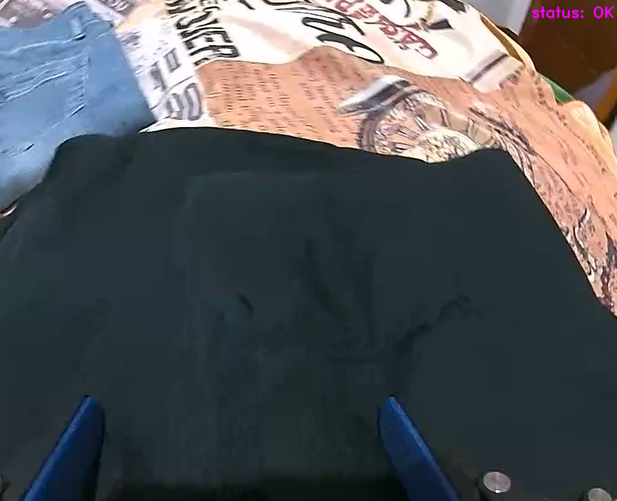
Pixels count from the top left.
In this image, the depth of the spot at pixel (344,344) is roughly 6 inches.
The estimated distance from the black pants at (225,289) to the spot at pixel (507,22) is 101 inches.
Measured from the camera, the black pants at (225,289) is 6 inches away.
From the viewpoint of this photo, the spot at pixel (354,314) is 6 inches away.
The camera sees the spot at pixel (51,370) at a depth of 5 inches.
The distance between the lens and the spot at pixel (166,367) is 5 inches.
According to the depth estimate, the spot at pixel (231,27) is 13 inches from the camera.
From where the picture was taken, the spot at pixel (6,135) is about 11 inches away.
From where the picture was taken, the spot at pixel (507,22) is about 75 inches away.
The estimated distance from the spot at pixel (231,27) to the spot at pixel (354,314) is 12 inches.
